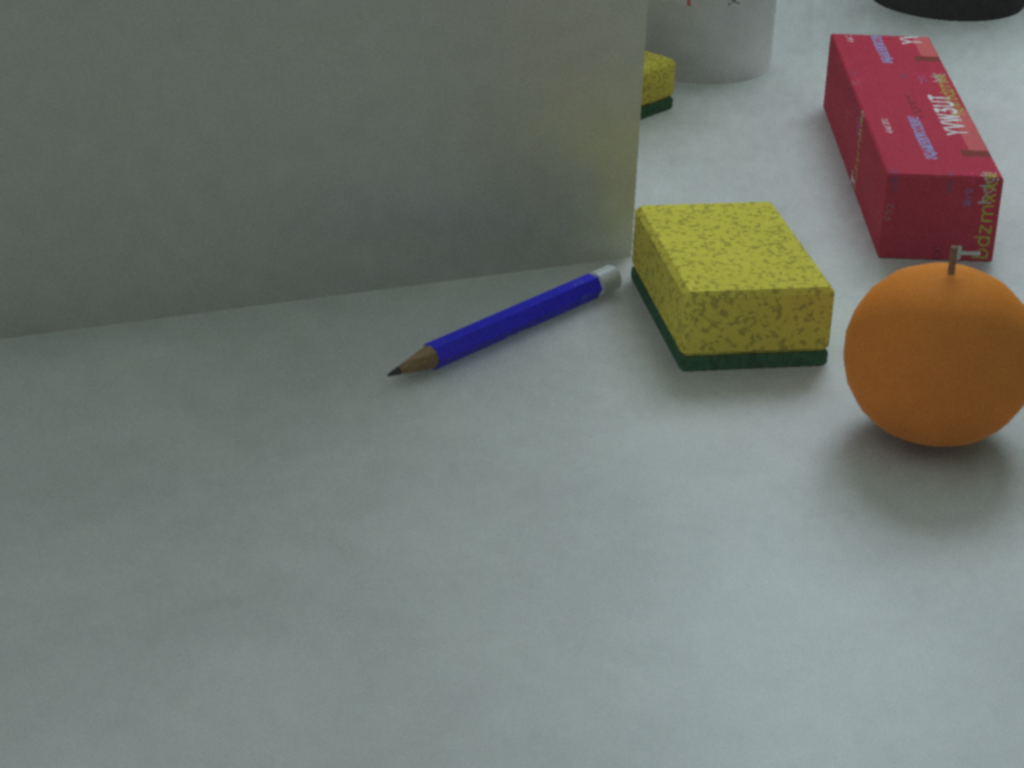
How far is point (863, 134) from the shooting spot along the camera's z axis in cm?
101.3

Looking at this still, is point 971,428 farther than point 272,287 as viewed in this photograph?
No

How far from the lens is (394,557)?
73.4 centimetres

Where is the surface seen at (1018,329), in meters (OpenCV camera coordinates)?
(0.173, -0.019, 0.788)

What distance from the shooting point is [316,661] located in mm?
678

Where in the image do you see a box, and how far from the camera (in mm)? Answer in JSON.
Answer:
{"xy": [911, 149], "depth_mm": 977}

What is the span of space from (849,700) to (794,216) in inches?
14.75

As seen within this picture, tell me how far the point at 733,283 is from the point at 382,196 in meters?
0.145

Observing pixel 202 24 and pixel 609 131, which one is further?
pixel 609 131

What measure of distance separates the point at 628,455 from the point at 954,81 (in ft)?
1.503

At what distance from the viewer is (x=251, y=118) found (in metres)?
0.867

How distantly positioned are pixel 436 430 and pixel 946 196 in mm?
267

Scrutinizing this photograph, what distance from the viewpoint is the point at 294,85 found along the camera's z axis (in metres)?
0.868

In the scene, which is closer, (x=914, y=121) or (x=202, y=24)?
(x=202, y=24)

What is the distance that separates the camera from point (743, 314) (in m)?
0.855

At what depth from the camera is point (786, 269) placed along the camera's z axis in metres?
0.871

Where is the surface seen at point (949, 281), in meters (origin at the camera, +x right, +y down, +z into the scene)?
(0.150, -0.035, 0.792)

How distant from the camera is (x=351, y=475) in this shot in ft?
2.562
